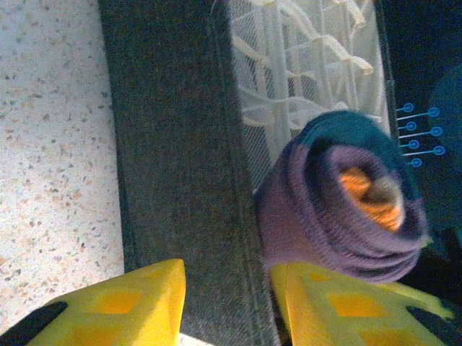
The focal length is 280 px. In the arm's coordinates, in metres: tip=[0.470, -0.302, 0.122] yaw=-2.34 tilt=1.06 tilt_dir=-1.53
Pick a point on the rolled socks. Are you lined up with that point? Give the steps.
Rolled socks: pixel (339, 202)
Spot straight below the gripper: (91, 257)
Error right in the image ≈ 0.012 m
Error up in the image ≈ 0.023 m
Image right, in the arm's axes = (cos(yaw), sin(yaw)) = (cos(-2.34), sin(-2.34)) = (-0.696, -0.718)
Image up, in the arm's axes = (-sin(yaw), cos(yaw)) = (0.718, -0.696)
Move = error right × image right + error up × image up = 0.012 × (-0.696, -0.718) + 0.023 × (0.718, -0.696) = (0.008, -0.025) m
Target = tip + move = (0.470, -0.302) + (0.008, -0.025) = (0.478, -0.327) m
Length of the move = √(0.008² + (-0.025)²) = 0.026 m
Lined up (within 0.02 m)? 0.026 ≥ 0.02, so no
